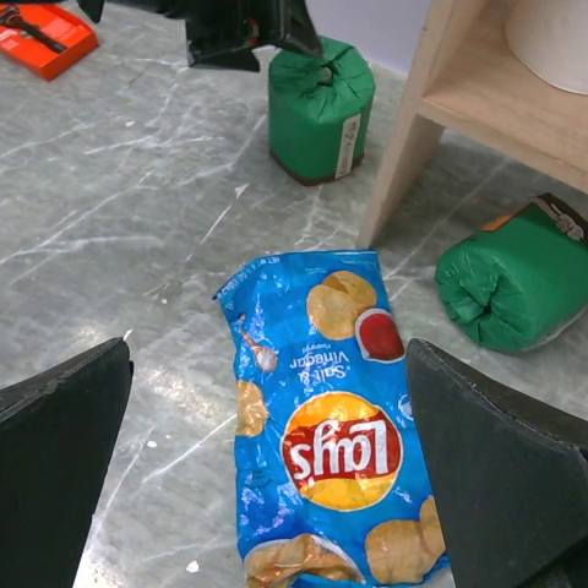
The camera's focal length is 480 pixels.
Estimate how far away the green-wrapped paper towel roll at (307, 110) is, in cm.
50.9
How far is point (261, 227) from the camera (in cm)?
54.1
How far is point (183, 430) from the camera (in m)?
0.438
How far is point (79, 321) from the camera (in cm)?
48.4
